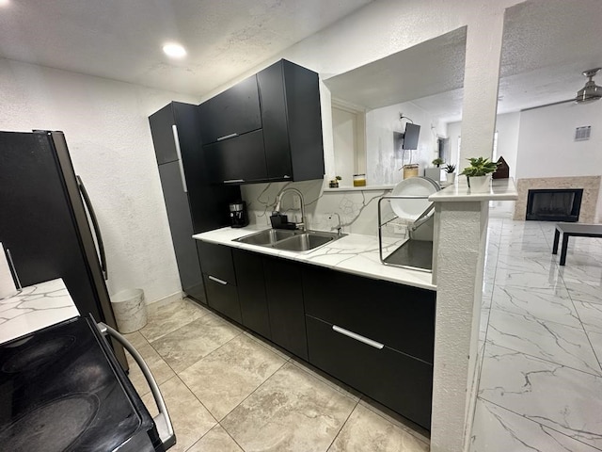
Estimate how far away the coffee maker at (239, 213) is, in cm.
263.9
